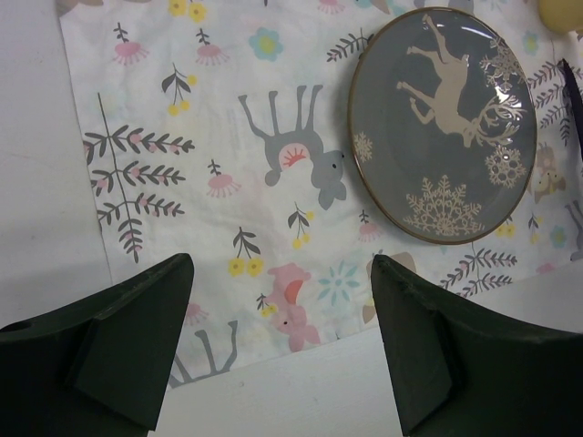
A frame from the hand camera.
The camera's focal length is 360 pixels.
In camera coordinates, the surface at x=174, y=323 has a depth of 131 millimeters.
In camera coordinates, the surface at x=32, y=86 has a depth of 230 millimeters.
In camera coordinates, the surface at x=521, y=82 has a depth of 347 millimeters.
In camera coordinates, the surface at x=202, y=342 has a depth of 269 millimeters.
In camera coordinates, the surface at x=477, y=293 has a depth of 357 millimeters.
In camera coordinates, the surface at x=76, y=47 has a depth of 237 millimeters.
